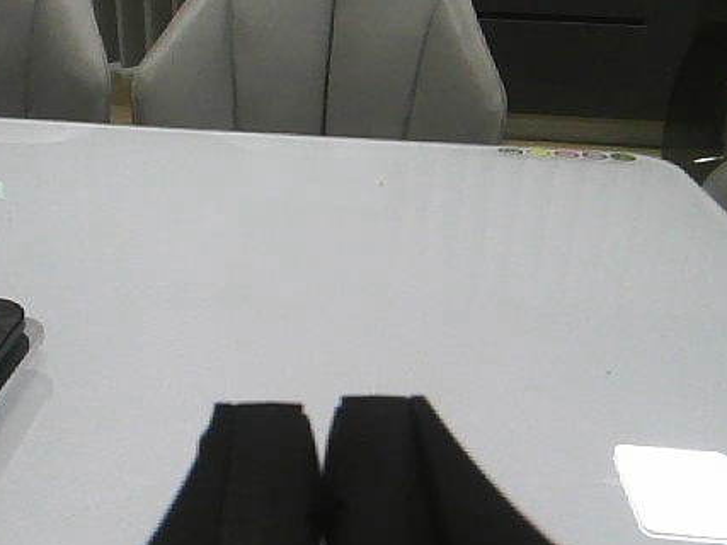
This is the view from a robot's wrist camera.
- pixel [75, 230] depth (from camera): 24.5 in
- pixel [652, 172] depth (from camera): 32.3 in
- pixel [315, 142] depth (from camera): 33.6 in
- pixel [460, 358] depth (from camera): 19.7 in
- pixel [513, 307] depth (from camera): 22.1 in
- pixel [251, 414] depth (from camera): 4.6 in
